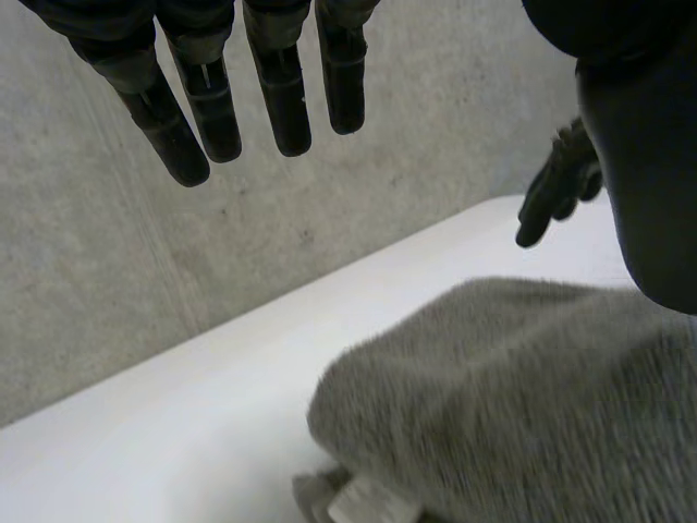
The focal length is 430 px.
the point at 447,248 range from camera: 65 centimetres.
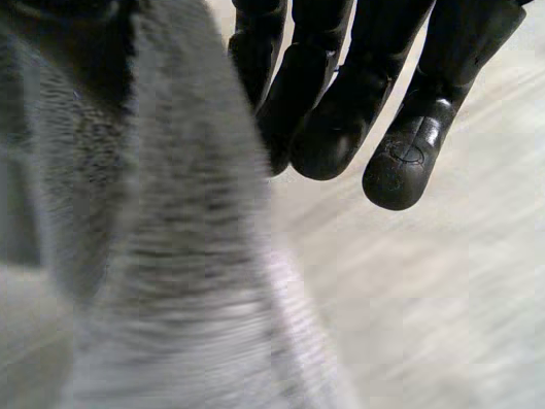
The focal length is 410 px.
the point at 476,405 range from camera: 45 centimetres.
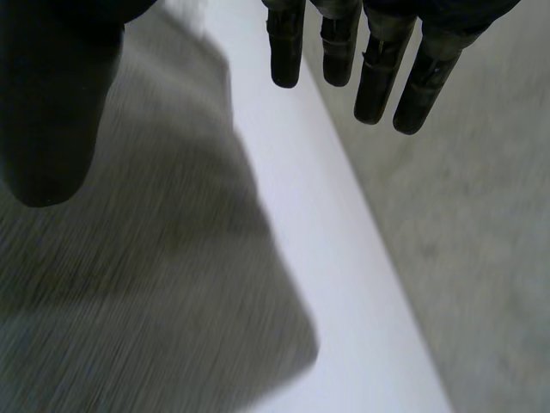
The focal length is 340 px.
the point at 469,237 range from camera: 57 centimetres.
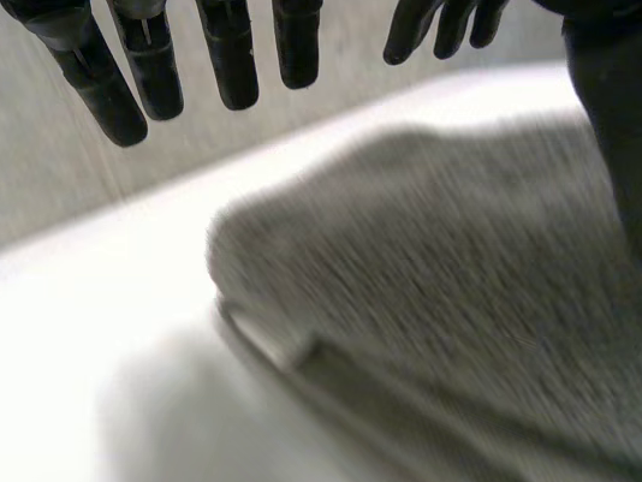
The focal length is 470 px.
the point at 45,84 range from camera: 54 centimetres.
